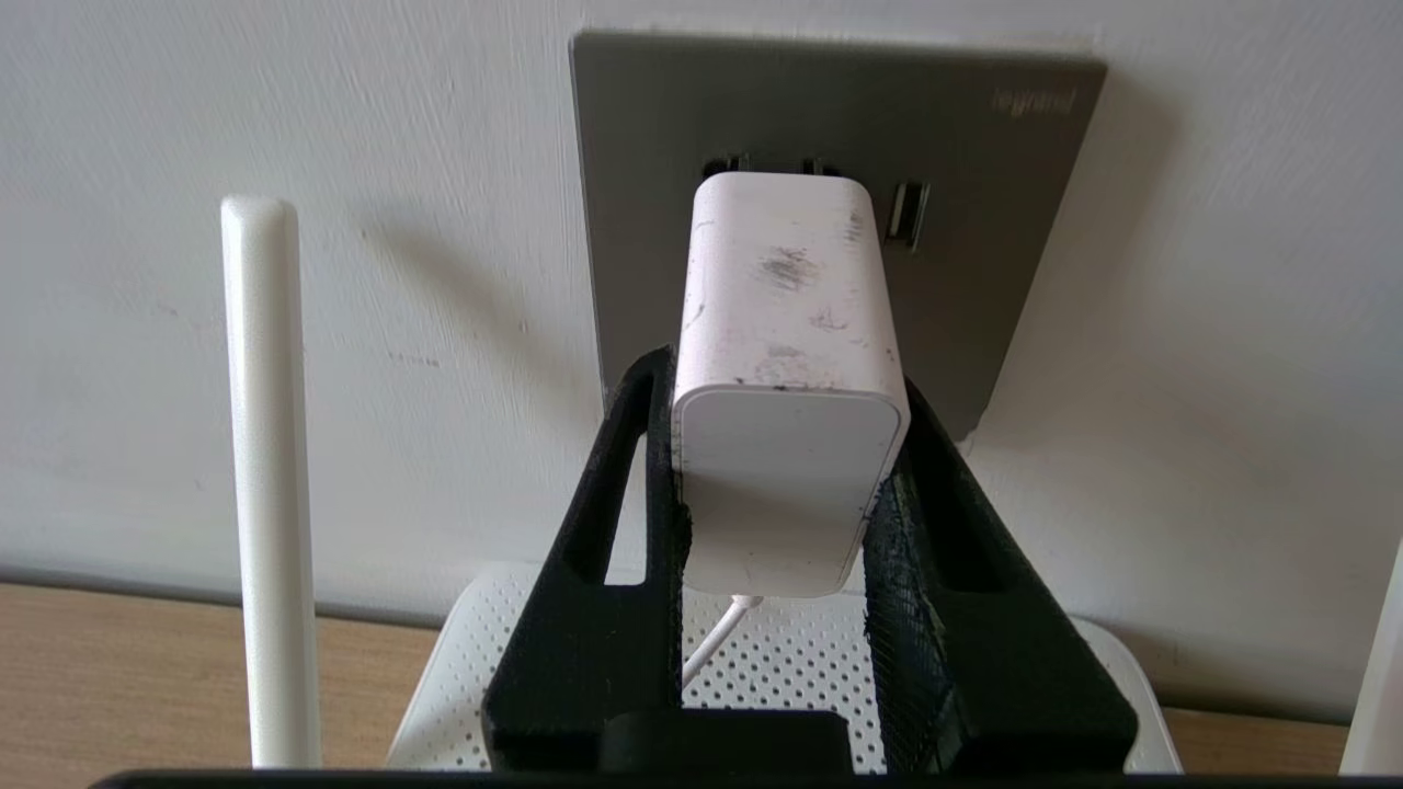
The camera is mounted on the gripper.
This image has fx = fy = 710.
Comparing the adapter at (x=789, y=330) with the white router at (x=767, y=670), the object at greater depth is the white router.
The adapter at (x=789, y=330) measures three centimetres across.
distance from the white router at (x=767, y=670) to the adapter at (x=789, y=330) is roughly thirteen centimetres
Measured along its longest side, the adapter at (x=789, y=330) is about seven centimetres.
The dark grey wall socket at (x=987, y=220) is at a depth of twelve centimetres.
